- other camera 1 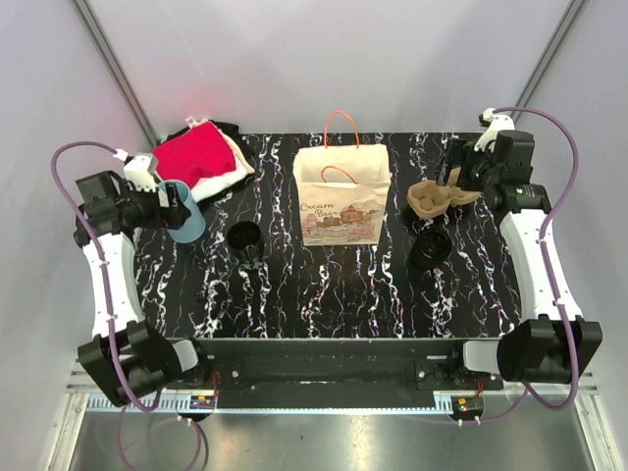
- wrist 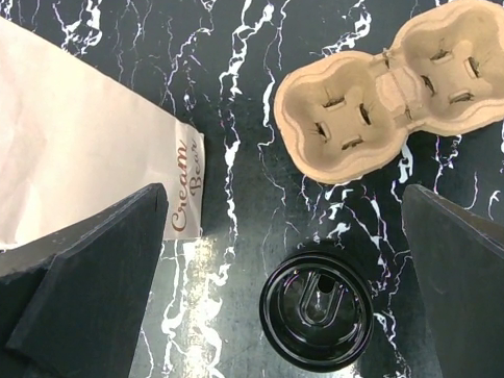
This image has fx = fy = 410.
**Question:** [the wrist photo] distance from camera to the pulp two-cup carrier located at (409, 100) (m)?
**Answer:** 0.337 m.

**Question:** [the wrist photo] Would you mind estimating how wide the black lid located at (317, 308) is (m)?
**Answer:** 0.089 m.

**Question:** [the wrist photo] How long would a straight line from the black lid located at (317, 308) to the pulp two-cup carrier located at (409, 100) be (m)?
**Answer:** 0.186 m.

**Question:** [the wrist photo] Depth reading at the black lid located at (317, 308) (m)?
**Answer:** 0.327 m.

